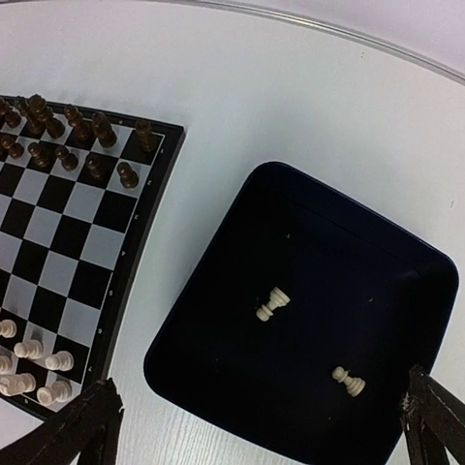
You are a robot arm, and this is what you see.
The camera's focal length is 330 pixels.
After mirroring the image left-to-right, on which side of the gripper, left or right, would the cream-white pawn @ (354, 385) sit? left
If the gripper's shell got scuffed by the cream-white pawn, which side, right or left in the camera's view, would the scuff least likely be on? left
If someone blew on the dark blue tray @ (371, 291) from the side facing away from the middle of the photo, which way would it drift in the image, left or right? left
